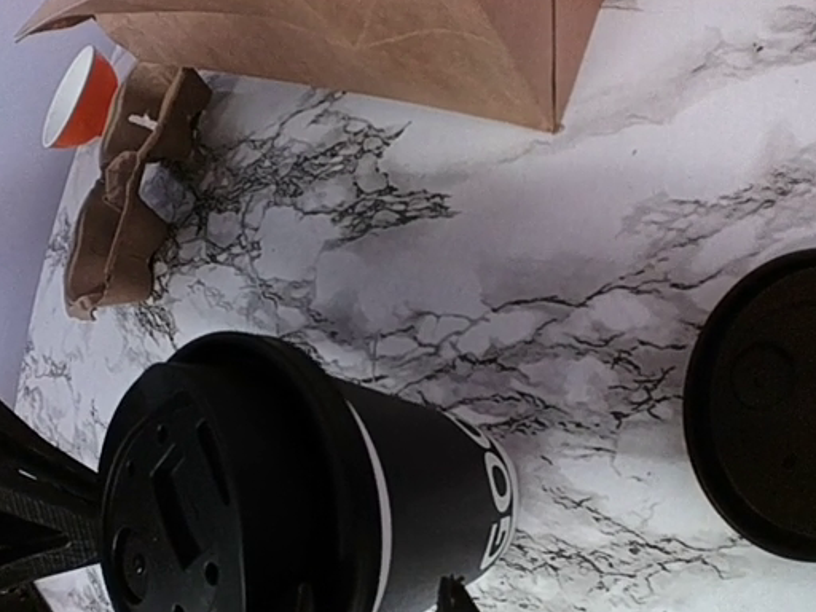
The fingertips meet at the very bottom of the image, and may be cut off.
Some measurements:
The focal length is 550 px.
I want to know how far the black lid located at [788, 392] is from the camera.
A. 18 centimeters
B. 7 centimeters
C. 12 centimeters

C.

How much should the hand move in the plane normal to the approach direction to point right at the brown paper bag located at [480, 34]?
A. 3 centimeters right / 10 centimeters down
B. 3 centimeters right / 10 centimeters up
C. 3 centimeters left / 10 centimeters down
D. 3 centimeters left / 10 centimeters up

B.

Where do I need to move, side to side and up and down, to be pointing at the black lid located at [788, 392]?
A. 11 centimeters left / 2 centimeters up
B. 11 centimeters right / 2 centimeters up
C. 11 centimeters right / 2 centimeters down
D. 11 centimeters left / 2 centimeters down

B.

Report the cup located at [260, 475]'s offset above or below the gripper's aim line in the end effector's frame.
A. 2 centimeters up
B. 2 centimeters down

A.

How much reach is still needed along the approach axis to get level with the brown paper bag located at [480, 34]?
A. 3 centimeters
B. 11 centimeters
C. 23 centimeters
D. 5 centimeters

B.

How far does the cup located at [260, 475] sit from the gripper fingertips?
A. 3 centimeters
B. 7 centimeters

A.

